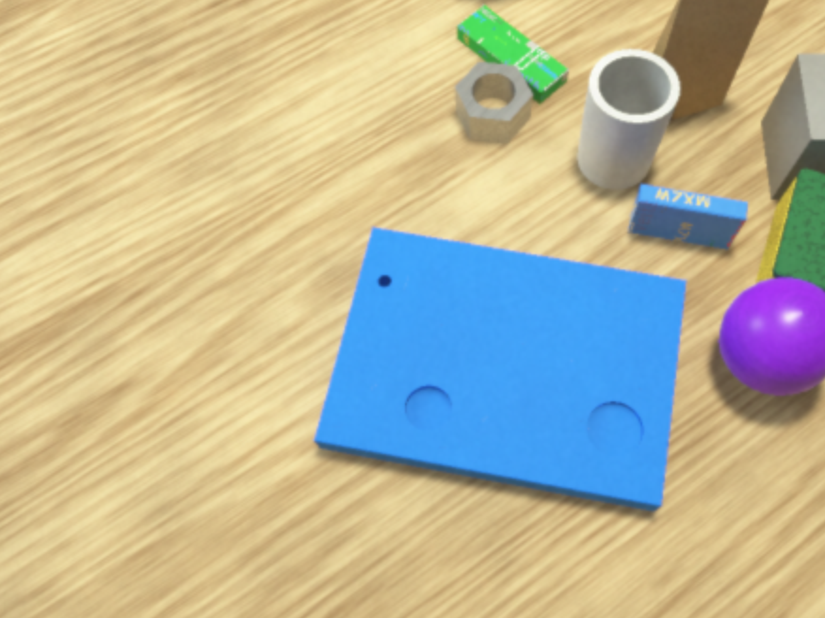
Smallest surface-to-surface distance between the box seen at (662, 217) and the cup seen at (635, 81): 1.7 centimetres
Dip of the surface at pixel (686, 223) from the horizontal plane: 90 deg
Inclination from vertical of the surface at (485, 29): 90 deg
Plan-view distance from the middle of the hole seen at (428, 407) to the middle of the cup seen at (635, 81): 18.6 centimetres
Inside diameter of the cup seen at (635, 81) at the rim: 3.7 centimetres
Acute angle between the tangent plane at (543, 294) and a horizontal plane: 0 deg
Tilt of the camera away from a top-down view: 26 deg
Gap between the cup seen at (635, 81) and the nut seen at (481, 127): 3.3 centimetres
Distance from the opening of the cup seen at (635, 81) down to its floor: 5.2 centimetres
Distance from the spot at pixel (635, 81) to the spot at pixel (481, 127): 8.7 centimetres
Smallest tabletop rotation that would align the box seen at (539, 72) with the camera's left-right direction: 47 deg
